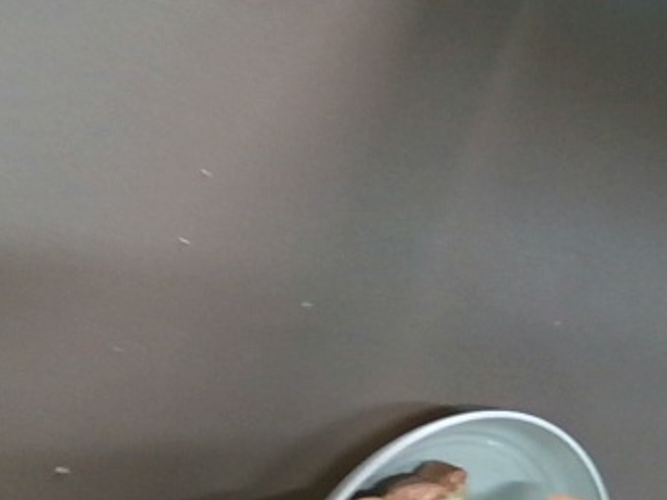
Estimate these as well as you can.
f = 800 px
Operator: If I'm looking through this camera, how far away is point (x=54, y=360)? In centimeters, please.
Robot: 26.7
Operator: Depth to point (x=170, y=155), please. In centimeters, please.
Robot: 28.1
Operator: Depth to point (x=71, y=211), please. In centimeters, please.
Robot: 26.6
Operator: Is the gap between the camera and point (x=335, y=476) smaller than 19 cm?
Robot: No.
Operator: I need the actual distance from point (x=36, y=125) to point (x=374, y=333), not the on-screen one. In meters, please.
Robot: 0.152
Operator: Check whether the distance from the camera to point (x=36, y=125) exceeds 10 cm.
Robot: Yes.
